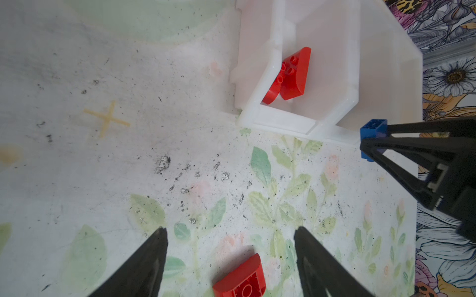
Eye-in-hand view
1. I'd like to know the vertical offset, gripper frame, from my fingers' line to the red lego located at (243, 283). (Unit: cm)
About 12.0 cm down.
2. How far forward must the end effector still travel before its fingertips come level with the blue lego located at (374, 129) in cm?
11.9 cm.
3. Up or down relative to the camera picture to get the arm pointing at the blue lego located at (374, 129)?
Looks like up.
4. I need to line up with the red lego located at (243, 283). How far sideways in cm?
That's 1.2 cm to the right.
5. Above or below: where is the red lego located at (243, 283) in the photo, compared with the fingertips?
In the photo, the red lego located at (243, 283) is below the fingertips.
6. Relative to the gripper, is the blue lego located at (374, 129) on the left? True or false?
false
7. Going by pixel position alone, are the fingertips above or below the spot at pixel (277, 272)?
The fingertips appear above the spot at pixel (277, 272) in the shot.
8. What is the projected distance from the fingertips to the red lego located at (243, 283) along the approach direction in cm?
Approximately 3.5 cm.
